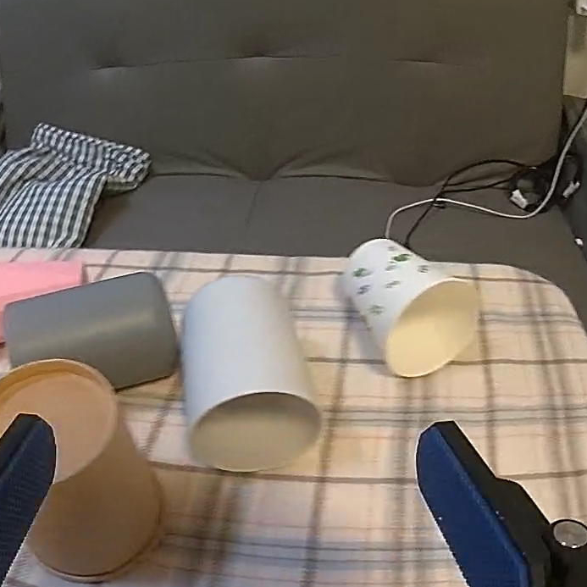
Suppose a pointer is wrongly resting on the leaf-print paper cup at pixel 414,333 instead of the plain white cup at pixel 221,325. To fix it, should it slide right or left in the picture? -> left
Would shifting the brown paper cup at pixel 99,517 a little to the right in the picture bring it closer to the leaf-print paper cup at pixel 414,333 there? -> yes
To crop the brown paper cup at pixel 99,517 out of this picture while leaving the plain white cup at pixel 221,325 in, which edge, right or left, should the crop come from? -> left
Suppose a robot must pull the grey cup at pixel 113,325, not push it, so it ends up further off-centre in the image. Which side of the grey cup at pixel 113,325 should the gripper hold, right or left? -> left
